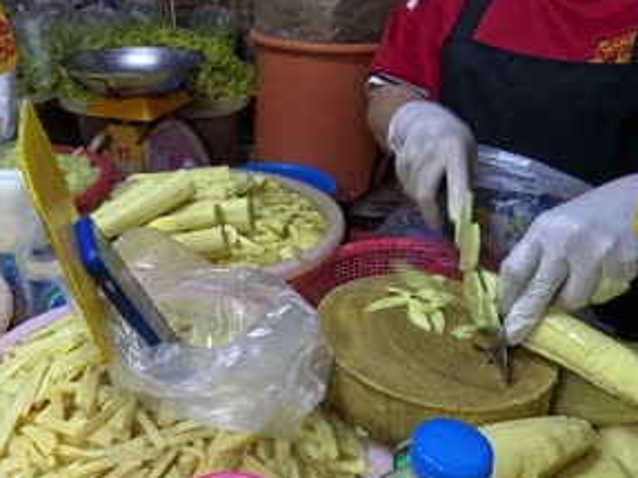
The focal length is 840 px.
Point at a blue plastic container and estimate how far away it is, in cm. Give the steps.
Pixel: (296, 174)
Edge pixels: (238, 165), (334, 185)
Size in the image = √((334 − 238)² + (185 − 165)²) = 98 px
Actual size ≈ 16.0 cm
Distance from the camera = focal length × actual size / size in the image = 840 × 16.0 / 98 = 137.1 cm
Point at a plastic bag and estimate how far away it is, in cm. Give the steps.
Pixel: (221, 343)
Edge pixels: (116, 247), (316, 405)
Size in the image = √((316 − 116)² + (405 − 247)²) = 255 px
Actual size ≈ 24.5 cm
Distance from the camera = focal length × actual size / size in the image = 840 × 24.5 / 255 = 80.7 cm
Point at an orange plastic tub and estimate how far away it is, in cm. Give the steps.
Pixel: (314, 110)
Edge pixels: (281, 38), (356, 196)
Size in the image = √((356 − 281)² + (196 − 38)²) = 175 px
Actual size ≈ 38.2 cm
Distance from the camera = focal length × actual size / size in the image = 840 × 38.2 / 175 = 183.4 cm
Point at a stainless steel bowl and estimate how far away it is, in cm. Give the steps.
Pixel: (134, 70)
Edge pixels: (65, 70), (198, 67)
Size in the image = √((198 − 65)² + (70 − 67)²) = 133 px
Actual size ≈ 27.0 cm
Distance from the camera = focal length × actual size / size in the image = 840 × 27.0 / 133 = 170.5 cm
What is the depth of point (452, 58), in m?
1.24
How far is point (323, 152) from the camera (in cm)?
187.9
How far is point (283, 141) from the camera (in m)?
1.90
